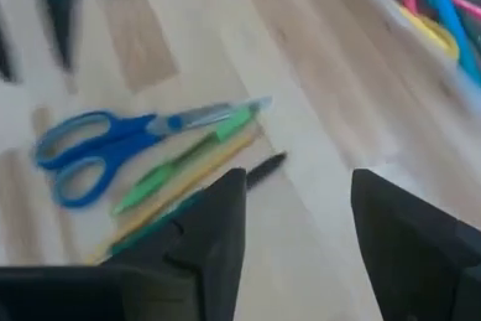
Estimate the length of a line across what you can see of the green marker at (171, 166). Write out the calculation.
True size ~ 13.7 cm
Endpoints: (113, 209), (254, 107)
Apparent size = sqrt((254 - 113)**2 + (209 - 107)**2) = 174 px
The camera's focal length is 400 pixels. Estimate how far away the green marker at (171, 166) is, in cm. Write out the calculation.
Depth = focal length * true size / apparent size = 400 * 13.7 / 174 = 31.5 cm
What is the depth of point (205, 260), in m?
0.061
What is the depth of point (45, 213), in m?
0.317
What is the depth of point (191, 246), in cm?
6.5
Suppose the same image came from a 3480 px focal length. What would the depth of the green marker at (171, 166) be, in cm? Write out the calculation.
Depth = focal length * true size / apparent size = 3480 * 13.7 / 174 = 274.0 cm
